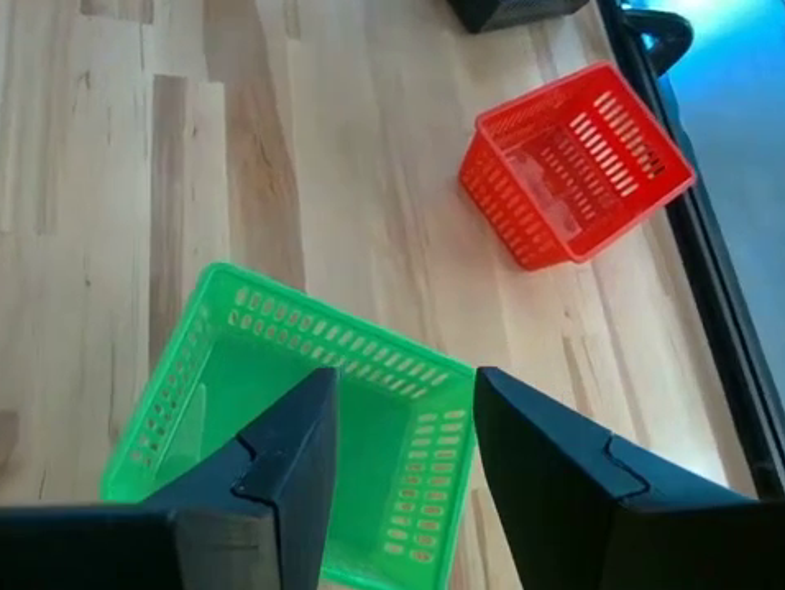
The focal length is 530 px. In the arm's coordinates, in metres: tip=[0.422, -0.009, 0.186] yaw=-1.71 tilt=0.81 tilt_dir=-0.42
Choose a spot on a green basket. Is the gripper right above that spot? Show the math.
Green basket: pixel (319, 336)
Spot straight below the gripper: (278, 473)
Offset right in the picture ≈ 0.012 m
Offset up in the picture ≈ 0.066 m
Picture right, in the arm's axes = (cos(yaw), sin(yaw)) = (cos(-1.71), sin(-1.71)) = (-0.139, -0.990)
Picture up, in the arm's axes = (-sin(yaw), cos(yaw)) = (0.990, -0.139)
Move = offset right × picture right + offset up × picture up = 0.012 × (-0.139, -0.990) + 0.066 × (0.990, -0.139) = (0.064, -0.021) m
New position = tip + move = (0.422, -0.009) + (0.064, -0.021) = (0.486, -0.030) m
Distance to move = √(0.064² + (-0.021)²) = 0.067 m
Lined up (within 0.02 m)? 0.067 ≥ 0.02, so no
